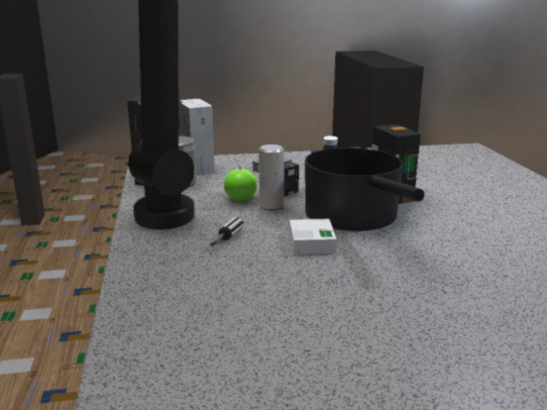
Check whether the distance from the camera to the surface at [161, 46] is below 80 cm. no
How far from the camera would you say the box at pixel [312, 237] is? 102 cm
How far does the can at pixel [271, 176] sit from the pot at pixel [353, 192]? 19 cm
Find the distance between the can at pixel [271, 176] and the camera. 118 cm
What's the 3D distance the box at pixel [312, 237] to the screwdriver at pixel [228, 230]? 16 cm
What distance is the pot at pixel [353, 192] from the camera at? 108 cm
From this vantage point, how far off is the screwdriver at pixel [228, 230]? 106 cm
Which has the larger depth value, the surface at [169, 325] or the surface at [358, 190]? the surface at [358, 190]
